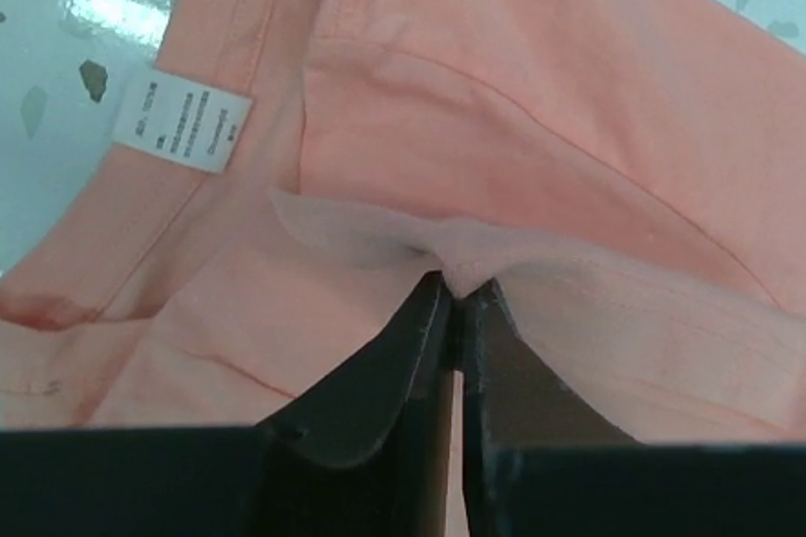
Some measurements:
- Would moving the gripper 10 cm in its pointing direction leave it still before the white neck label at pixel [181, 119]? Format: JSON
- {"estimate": false}
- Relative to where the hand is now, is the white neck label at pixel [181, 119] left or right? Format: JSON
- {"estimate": "left"}
